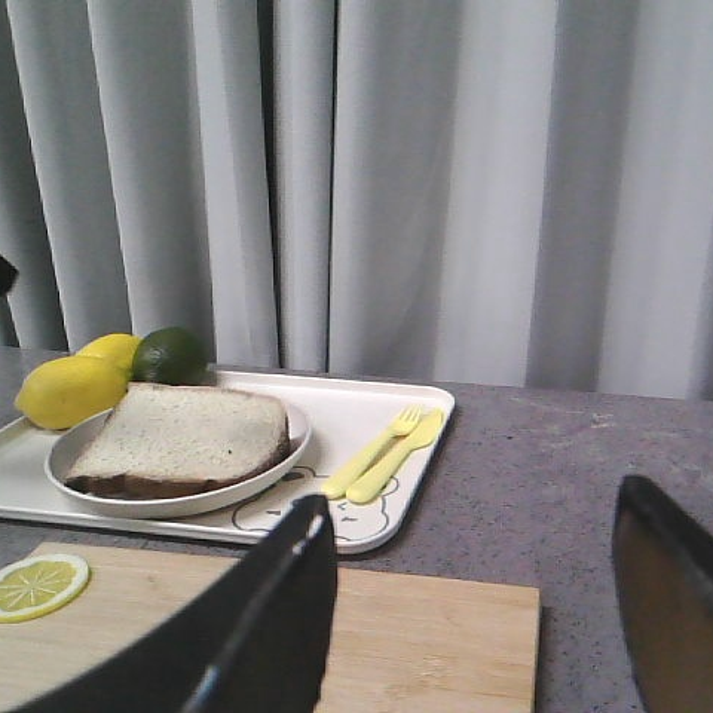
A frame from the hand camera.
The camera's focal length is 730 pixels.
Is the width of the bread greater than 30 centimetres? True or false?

false

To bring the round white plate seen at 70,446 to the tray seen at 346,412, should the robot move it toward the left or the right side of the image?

right

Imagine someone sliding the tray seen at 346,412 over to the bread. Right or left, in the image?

left

